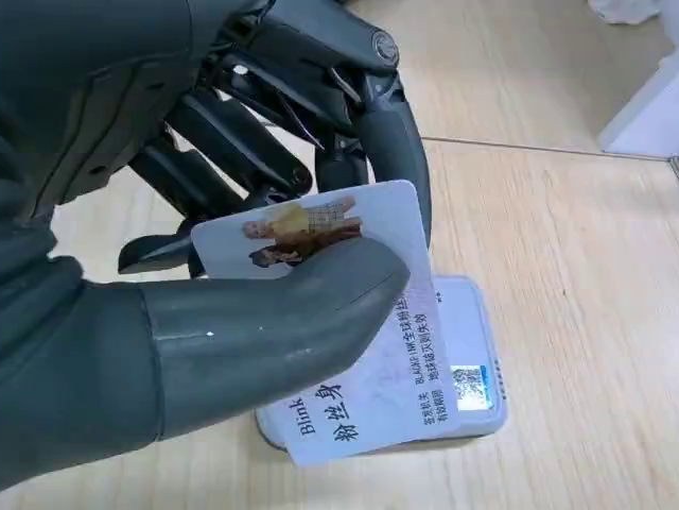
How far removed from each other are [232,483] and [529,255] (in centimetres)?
24.0

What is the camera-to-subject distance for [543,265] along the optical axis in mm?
321

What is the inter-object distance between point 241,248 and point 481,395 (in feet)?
0.528

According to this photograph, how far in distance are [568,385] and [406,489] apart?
12.4 cm

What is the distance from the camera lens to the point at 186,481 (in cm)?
21.7

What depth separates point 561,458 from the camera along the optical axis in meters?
0.253

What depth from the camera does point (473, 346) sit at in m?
0.246

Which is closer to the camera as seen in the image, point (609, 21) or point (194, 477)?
point (194, 477)

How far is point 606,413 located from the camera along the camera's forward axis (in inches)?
10.76

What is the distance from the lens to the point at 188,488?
21.6 cm

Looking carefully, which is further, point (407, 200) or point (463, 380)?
point (463, 380)

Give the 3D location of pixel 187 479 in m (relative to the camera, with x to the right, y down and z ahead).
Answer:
(-0.071, 0.105, 0.217)

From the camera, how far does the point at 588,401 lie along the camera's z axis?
27.5 centimetres

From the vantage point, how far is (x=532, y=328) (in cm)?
29.2

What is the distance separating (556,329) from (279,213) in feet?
0.791

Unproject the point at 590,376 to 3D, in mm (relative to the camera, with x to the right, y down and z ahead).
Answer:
(160, 78, 284)

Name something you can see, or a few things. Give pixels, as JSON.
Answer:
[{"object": "card", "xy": [392, 363]}]
